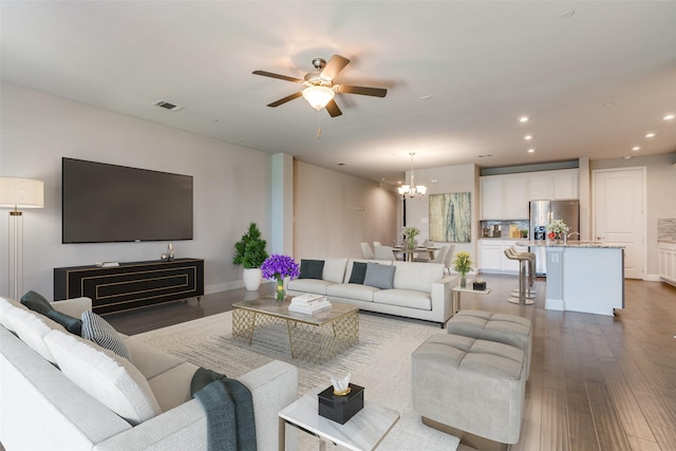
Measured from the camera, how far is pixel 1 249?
387 cm

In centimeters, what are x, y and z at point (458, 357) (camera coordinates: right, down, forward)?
(75, 82, 198)

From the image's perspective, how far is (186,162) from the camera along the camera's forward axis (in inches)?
229

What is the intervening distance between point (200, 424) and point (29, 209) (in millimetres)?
4718

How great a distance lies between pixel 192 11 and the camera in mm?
2568

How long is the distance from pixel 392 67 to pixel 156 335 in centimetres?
407

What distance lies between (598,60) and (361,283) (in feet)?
12.5

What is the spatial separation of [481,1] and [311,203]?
6.70 metres

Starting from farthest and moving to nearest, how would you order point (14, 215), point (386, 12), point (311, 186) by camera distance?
point (311, 186) > point (14, 215) > point (386, 12)

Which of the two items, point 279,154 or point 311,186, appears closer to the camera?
point 279,154

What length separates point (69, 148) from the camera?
174 inches

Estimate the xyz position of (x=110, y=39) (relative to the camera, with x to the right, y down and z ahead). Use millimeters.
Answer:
(-2120, -1731, 2971)

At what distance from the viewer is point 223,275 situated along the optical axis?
6.47m

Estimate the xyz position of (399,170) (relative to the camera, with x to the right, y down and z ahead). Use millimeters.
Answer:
(1876, -1668, 9688)

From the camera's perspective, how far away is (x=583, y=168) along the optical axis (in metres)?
7.89

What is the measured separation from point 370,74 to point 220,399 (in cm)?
350

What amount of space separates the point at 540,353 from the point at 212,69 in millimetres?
4614

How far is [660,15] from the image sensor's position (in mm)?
2607

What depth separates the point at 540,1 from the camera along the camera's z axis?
246 centimetres

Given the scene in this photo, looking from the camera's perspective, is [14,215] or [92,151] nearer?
[14,215]

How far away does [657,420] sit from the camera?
212cm

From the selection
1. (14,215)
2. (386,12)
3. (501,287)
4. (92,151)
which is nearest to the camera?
(386,12)

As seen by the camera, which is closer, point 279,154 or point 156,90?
point 156,90
